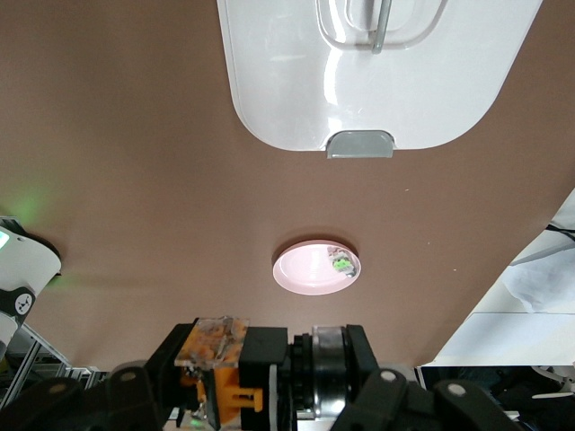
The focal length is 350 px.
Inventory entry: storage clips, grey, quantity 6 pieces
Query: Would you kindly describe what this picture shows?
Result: A robot gripper faces a brown surface with a small round pink plate and a glossy white plastic object with a grey tab.
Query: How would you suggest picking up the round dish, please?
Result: Gently, by its rim.
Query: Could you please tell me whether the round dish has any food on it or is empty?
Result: The round dish is empty.
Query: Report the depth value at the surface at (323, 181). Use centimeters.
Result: About 57.3 cm.
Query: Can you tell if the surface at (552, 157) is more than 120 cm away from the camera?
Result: No.
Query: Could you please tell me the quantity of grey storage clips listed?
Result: 6 pieces
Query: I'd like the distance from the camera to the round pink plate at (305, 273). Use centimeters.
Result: About 75.0 cm.
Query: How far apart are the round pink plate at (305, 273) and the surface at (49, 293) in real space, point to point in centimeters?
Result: About 60.2 cm.
